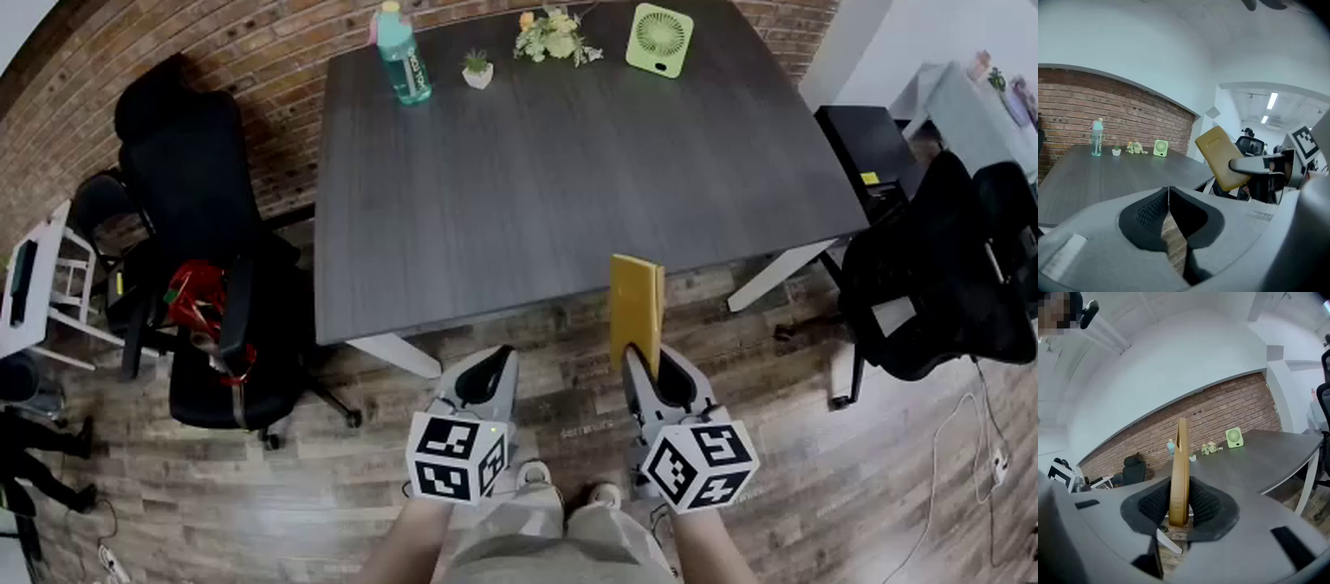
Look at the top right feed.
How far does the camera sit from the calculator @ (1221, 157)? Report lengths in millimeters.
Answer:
200 mm
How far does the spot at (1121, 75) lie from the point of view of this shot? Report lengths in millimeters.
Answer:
504 mm
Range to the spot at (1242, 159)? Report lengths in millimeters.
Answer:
167 mm
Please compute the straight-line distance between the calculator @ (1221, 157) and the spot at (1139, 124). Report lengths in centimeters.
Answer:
96.5 cm
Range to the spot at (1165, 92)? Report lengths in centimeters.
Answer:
90.0 cm
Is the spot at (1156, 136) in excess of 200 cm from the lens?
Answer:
No
